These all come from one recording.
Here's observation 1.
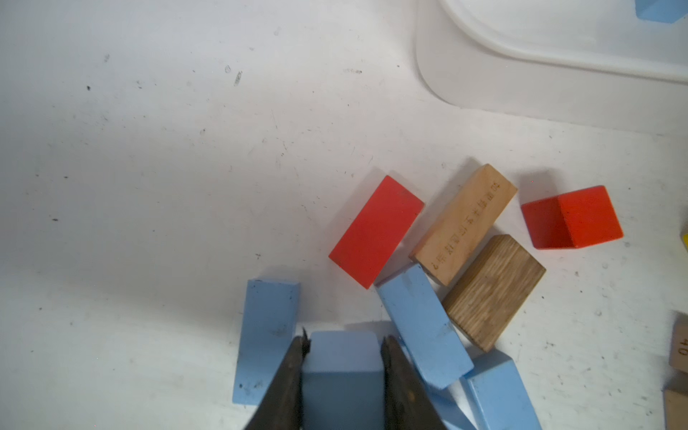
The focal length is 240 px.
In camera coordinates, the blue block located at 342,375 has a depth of 75 millimetres.
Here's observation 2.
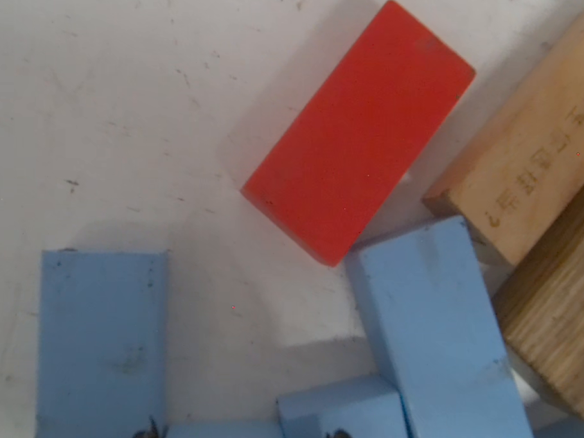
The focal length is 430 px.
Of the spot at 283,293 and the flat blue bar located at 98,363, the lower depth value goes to the flat blue bar located at 98,363.
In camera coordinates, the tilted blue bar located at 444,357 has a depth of 115 millimetres.
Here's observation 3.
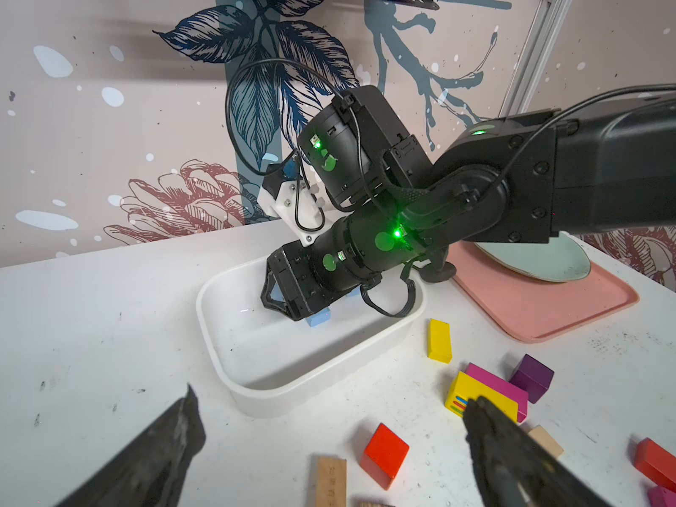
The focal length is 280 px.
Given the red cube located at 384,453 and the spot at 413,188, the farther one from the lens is the red cube located at 384,453.
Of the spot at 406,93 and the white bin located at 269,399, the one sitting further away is the spot at 406,93.
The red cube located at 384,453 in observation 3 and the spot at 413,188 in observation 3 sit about 203 millimetres from each other.
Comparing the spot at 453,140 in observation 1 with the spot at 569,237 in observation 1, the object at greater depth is the spot at 453,140 in observation 1.
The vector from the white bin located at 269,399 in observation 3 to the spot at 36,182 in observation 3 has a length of 436 millimetres.
